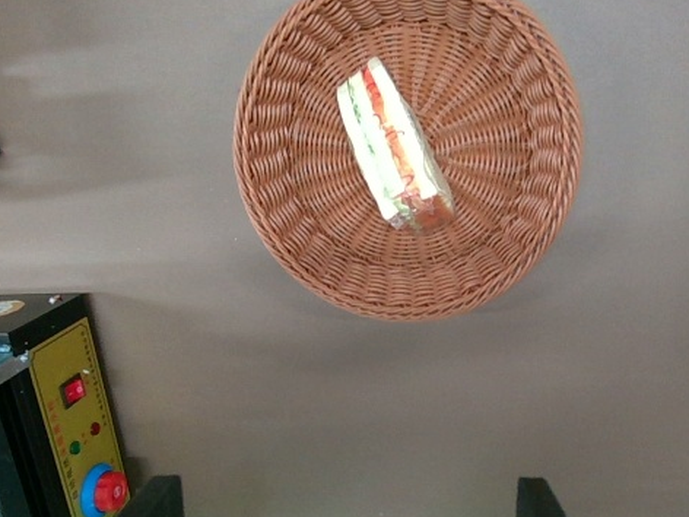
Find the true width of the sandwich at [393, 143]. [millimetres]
Roughly 55 millimetres.
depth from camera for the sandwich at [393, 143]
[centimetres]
Approximately 43.4 centimetres.
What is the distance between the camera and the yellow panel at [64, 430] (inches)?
About 22.3 inches.
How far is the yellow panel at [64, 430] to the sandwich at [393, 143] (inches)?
Just about 17.2 inches.
